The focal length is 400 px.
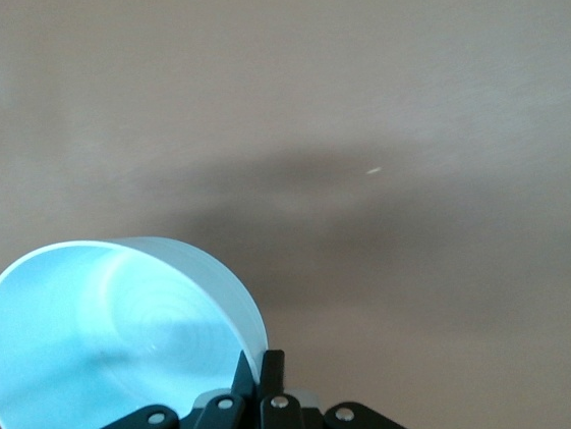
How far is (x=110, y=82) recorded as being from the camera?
341 mm

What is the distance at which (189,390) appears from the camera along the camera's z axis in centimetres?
19.3

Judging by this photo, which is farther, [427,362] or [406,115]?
[427,362]

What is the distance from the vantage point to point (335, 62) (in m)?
0.292

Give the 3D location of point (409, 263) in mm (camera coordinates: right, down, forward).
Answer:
(96, 38, 302)

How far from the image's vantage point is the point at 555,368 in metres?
0.286

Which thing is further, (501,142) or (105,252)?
(501,142)

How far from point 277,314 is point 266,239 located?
0.216ft

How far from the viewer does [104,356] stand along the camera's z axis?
0.623 ft

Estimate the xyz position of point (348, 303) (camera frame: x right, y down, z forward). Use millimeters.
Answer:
(51, 72, 319)

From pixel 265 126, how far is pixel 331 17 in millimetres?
92

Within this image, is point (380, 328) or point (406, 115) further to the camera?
point (380, 328)

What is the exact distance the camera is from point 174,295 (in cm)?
18.4

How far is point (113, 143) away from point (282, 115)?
156 mm

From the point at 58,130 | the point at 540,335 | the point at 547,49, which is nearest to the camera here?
the point at 547,49

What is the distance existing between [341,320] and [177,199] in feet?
0.569

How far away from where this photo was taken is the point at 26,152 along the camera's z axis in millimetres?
375

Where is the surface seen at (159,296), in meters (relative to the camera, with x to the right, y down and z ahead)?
(-0.060, 0.039, 0.185)

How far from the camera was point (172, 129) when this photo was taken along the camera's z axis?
334 mm

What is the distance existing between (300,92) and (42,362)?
0.237 metres

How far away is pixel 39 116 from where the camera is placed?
1.199 feet

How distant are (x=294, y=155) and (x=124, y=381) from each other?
0.196m

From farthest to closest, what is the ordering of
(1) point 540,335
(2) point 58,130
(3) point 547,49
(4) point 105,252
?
(2) point 58,130
(1) point 540,335
(3) point 547,49
(4) point 105,252
